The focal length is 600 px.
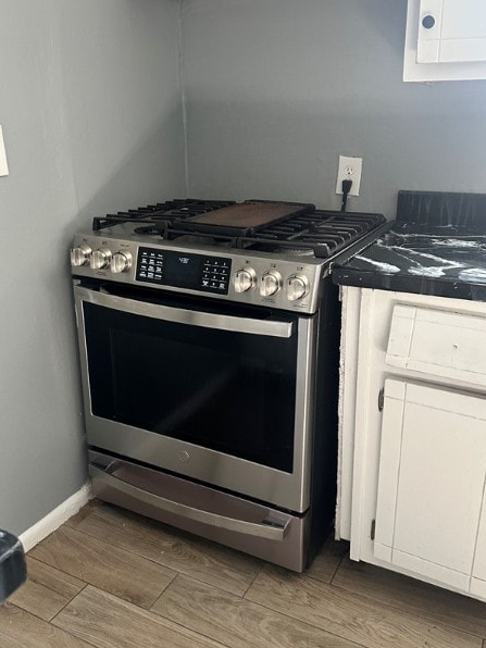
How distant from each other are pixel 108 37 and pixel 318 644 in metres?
1.74

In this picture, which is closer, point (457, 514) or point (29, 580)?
point (457, 514)

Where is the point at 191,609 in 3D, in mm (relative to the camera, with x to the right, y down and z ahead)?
(-132, 734, 1556)

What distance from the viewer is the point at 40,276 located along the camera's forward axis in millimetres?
1649

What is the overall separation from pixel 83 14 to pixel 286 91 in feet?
2.21

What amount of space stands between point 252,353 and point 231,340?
0.21 feet

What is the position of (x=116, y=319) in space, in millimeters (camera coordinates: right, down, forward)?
(-353, -14, 1670)

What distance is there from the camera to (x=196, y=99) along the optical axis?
212cm

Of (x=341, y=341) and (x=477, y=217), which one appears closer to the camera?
(x=341, y=341)

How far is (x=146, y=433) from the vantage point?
5.73 ft

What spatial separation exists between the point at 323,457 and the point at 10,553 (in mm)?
1144

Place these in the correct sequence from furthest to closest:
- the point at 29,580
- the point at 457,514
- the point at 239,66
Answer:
1. the point at 239,66
2. the point at 29,580
3. the point at 457,514

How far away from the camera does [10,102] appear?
1.47 metres

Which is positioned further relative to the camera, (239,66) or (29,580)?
(239,66)

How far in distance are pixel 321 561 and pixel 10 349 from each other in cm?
104

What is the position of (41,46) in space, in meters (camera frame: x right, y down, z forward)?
(-0.52, -0.72, 1.54)

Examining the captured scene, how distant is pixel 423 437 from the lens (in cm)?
138

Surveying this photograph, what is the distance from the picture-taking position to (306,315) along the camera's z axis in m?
1.37

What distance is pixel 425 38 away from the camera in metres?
1.42

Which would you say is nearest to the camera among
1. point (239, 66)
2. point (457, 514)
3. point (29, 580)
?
point (457, 514)

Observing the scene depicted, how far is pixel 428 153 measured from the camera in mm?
1792

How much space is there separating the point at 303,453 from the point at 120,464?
642mm

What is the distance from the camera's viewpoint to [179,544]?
1791mm
